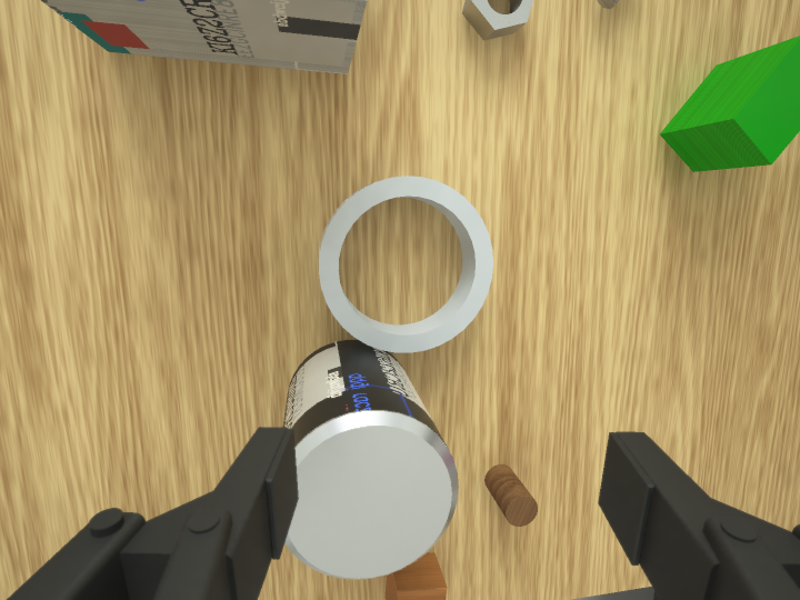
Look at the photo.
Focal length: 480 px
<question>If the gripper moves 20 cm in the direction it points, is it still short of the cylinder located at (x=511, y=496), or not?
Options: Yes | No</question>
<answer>No</answer>
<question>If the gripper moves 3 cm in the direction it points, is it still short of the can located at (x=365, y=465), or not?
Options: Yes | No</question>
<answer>Yes</answer>
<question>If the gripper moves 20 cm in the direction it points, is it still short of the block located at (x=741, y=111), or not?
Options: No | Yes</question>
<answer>No</answer>
